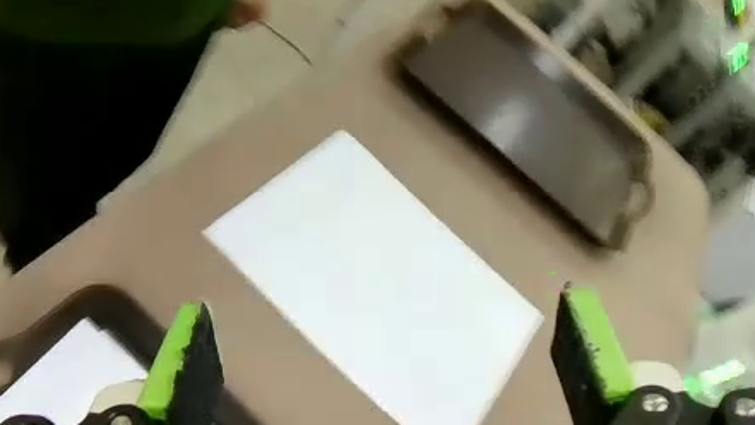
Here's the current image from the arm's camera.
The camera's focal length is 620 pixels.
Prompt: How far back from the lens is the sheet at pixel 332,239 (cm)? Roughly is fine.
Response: The camera is separated from the sheet at pixel 332,239 by 57cm.

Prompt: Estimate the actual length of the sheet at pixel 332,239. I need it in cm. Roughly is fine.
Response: Measured end to end, the sheet at pixel 332,239 is approximately 30cm.

